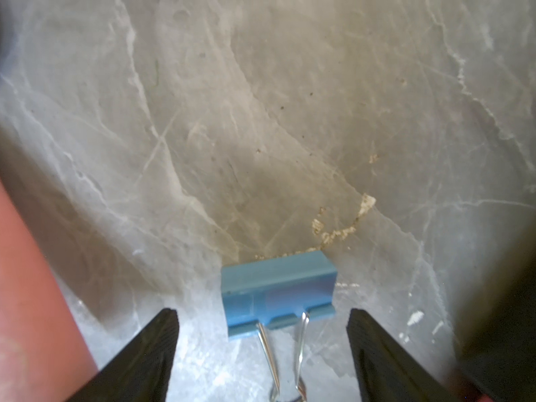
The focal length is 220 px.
What's the distance to the pink handle from the camera position?
(1) 0.071 m (2) 0.117 m
Answer:
1
Which way, and how far, should the hand shift sideways to be centered on the pink handle?
(1) 0.072 m right (2) 0.072 m left
Answer:
2
